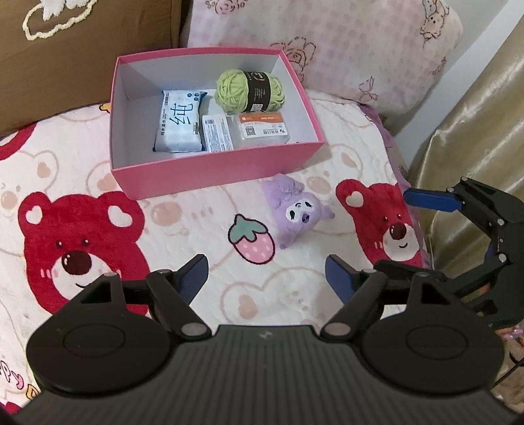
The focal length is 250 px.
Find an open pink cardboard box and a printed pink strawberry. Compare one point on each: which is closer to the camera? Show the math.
Open pink cardboard box: at (209, 173), depth ≈ 32.5 cm
Printed pink strawberry: at (252, 240), depth ≈ 36.8 cm
Depths: 32.5 < 36.8
Closer: open pink cardboard box
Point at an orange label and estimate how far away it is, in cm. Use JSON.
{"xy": [262, 129], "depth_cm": 39.8}
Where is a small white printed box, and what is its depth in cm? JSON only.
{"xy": [215, 132], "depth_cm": 38.0}
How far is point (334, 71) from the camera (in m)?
0.443
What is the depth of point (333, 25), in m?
0.347
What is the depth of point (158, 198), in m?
0.346
